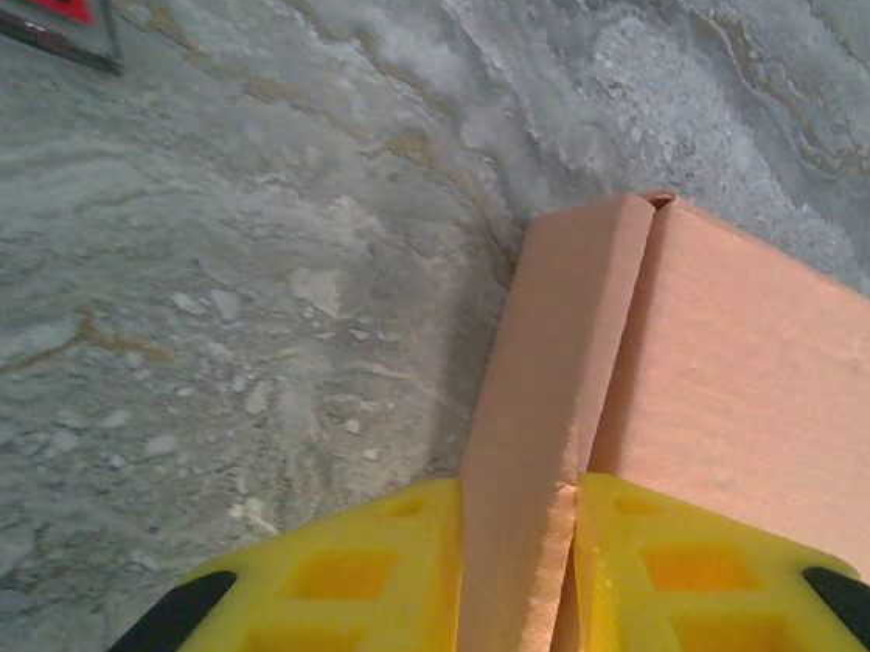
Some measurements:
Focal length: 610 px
TCP delta to the box seen at x=675, y=357: 1.1 in to the right, then 0.5 in up, then 0.9 in forward
